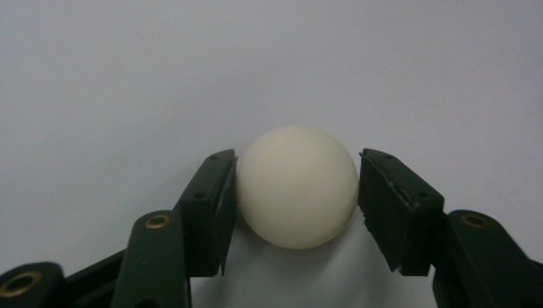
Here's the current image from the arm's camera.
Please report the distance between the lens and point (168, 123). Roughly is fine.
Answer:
About 5 in.
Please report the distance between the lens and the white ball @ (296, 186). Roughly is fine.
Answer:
About 3 in.
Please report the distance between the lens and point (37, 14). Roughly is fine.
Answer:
About 6 in.
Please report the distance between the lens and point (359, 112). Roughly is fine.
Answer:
About 5 in.
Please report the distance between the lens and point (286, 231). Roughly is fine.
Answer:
About 3 in.
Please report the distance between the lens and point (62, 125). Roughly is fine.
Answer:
About 5 in.
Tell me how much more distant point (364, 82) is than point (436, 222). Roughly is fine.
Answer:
About 3 in.
